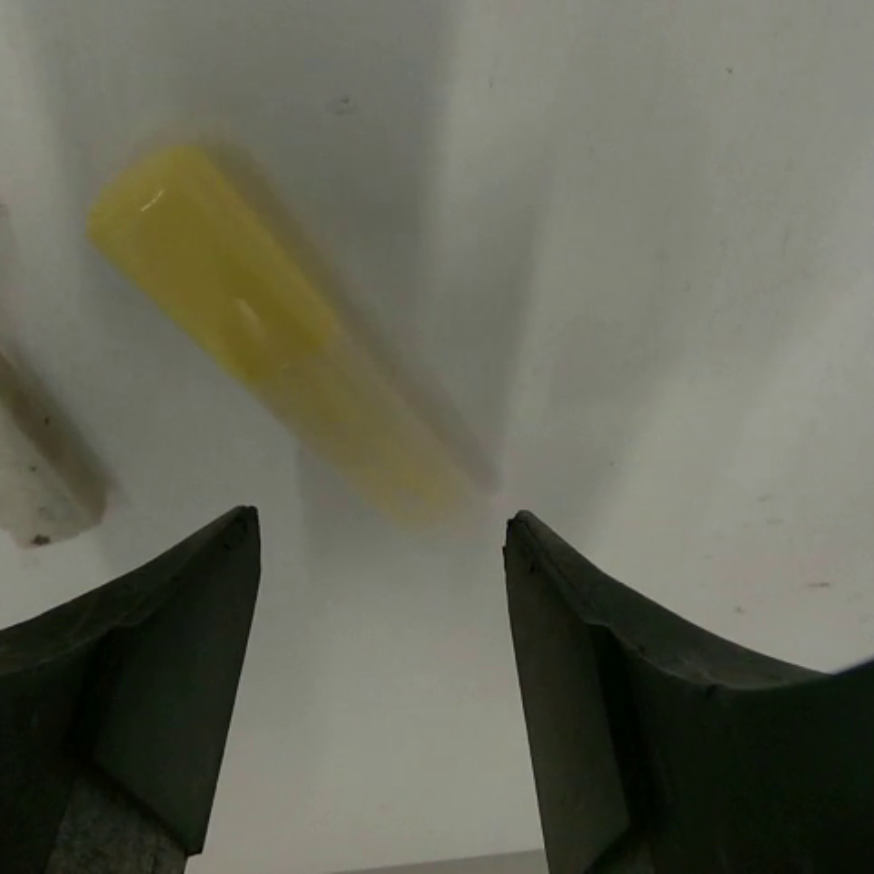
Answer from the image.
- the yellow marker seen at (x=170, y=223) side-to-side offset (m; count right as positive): -0.033
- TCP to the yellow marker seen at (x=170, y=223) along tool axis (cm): 1.9
